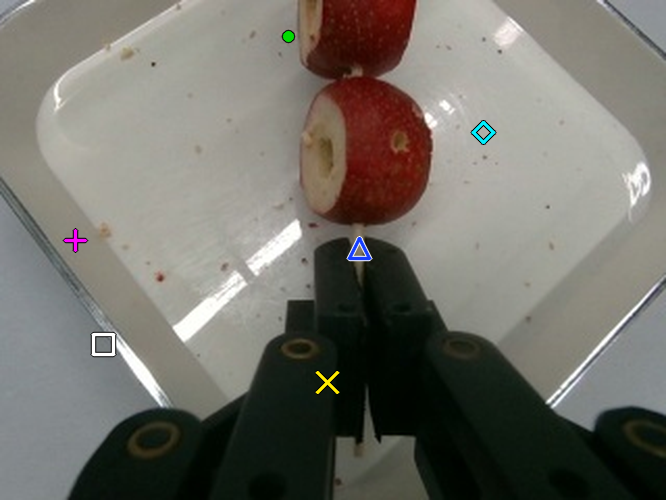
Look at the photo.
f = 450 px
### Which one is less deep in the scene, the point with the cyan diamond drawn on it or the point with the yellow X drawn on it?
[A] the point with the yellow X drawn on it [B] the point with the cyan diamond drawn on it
A

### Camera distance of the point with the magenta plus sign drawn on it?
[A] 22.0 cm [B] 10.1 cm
B

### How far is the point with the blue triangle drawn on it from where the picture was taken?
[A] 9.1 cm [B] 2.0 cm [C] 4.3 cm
A

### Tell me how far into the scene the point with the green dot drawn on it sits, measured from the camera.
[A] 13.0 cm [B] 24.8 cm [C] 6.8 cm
A

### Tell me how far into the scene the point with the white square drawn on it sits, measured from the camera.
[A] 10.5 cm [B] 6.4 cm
A

